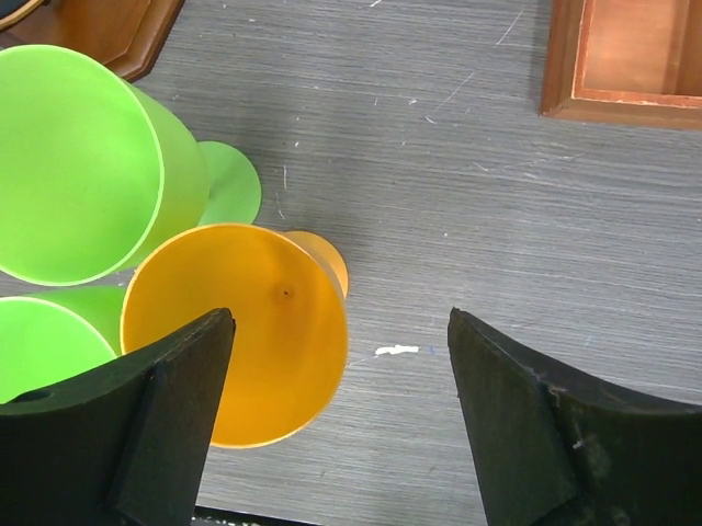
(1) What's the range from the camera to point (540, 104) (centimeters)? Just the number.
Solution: 29.8
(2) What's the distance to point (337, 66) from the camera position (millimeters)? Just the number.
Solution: 301
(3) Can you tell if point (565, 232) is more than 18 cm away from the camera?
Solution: Yes
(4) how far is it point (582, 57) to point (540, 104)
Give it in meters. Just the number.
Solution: 0.050
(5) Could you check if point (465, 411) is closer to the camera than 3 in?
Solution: No
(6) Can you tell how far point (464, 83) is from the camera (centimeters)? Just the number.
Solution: 29.8
